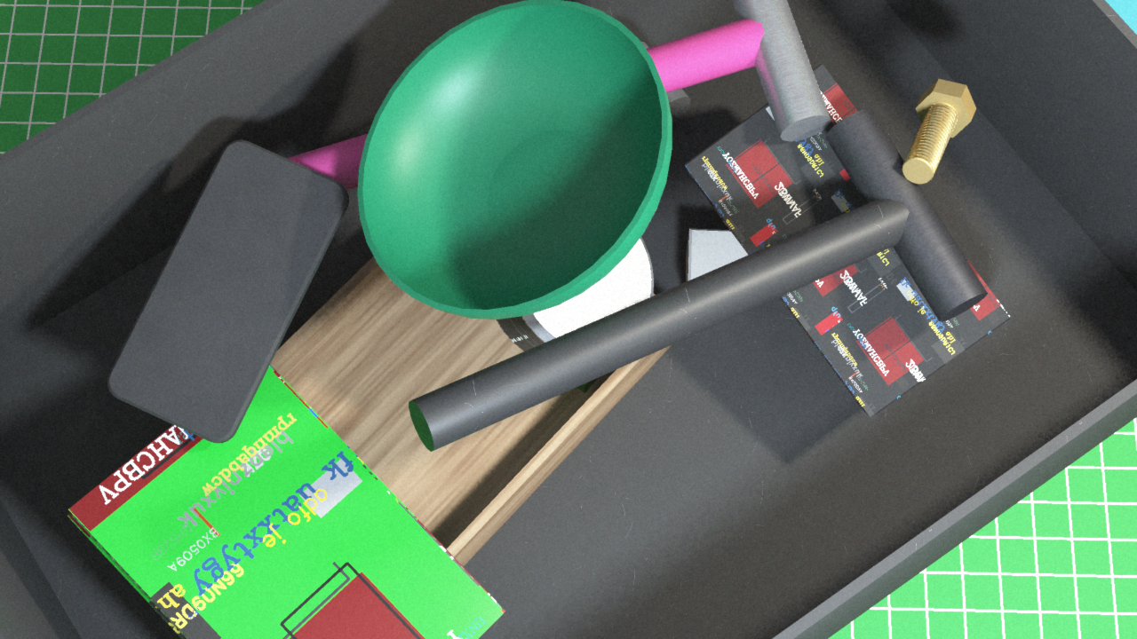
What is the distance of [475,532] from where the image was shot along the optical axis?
864mm

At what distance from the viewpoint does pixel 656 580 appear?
0.891 m

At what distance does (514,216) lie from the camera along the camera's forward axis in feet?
2.720

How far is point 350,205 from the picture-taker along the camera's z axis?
0.968m

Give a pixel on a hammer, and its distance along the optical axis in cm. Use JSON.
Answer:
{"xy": [726, 293], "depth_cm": 77.7}

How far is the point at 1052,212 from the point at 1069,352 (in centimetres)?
8.6

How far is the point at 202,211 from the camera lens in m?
0.842

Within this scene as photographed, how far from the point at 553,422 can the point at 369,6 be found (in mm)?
246

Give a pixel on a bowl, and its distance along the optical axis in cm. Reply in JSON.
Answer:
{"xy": [516, 160], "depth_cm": 84.0}

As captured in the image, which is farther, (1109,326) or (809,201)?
(1109,326)

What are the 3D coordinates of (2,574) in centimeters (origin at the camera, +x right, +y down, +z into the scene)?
(-27.1, 12.2, 79.6)

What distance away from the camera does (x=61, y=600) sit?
2.928 ft

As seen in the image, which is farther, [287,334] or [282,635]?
[287,334]

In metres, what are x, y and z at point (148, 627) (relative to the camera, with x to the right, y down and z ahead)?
(-0.224, 0.164, 0.887)

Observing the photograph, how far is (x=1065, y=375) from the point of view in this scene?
36.49 inches

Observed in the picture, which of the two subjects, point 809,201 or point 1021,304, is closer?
point 809,201

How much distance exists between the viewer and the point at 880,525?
90.0cm

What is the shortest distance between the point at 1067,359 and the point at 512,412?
35.7cm

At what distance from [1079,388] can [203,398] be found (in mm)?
476
